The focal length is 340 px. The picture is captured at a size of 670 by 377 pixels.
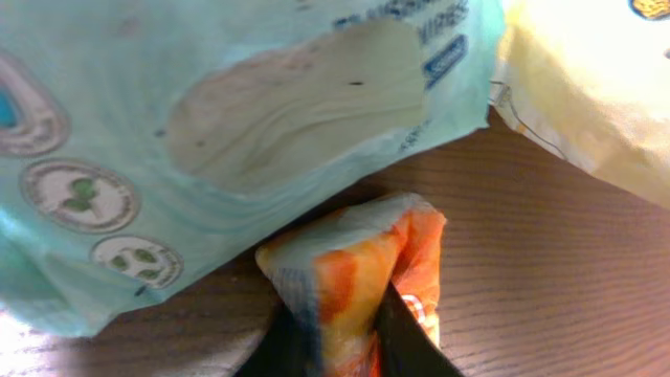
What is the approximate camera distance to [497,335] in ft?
0.50

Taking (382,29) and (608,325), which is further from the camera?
(608,325)

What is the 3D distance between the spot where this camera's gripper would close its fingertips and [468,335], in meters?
0.08

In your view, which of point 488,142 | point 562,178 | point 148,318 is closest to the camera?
point 148,318

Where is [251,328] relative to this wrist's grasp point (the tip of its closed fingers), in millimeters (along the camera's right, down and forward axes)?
(-23, 6, 4)

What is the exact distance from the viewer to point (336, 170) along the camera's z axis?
6.8 centimetres

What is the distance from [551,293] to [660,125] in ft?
0.40

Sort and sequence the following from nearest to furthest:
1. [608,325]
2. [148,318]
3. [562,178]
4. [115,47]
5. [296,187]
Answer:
[115,47] → [296,187] → [148,318] → [562,178] → [608,325]

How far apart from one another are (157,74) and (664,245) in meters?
0.30

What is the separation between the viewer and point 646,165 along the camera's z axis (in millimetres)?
77

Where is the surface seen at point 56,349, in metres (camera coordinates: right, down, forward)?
(-0.063, 0.037, 0.077)

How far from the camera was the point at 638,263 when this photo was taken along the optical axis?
20.8cm

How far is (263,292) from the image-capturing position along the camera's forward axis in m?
0.10

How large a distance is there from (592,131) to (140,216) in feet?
0.34

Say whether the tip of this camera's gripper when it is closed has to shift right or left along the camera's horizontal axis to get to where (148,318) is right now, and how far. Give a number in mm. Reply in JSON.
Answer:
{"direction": "left", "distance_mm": 47}

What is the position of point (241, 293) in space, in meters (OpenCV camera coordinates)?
(-0.026, 0.030, 0.095)

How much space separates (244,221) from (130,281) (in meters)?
0.02

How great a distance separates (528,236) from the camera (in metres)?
0.15

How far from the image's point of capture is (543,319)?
0.17 metres

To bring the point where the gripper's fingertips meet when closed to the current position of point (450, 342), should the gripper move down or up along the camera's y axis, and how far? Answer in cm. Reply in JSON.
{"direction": "down", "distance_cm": 2.9}

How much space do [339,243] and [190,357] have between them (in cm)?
5.4

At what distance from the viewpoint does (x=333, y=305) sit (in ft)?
0.24

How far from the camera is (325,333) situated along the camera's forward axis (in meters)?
0.07

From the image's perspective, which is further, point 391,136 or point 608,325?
point 608,325

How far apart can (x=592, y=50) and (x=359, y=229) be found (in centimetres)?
7.2

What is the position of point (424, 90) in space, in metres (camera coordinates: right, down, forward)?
(0.018, -0.019, 0.067)

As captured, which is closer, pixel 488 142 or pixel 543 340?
pixel 488 142
